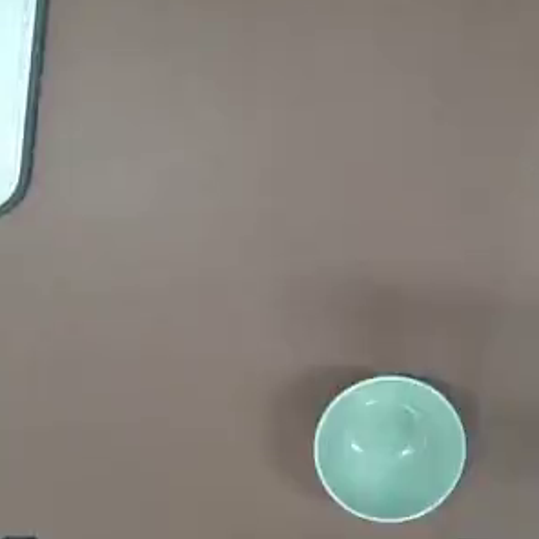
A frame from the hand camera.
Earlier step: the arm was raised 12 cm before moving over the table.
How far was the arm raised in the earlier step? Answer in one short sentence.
The arm was raised 12 cm.
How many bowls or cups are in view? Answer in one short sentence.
There is one in view.
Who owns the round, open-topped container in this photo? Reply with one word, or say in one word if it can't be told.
Unknown
Width of the small green bowl seen at <390, 448> please. A rough figure will do.
Around 123 millimeters across.
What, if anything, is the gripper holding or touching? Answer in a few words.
Nothing that can be seen.
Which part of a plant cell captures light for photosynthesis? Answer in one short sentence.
The chloroplast captures light for photosynthesis.
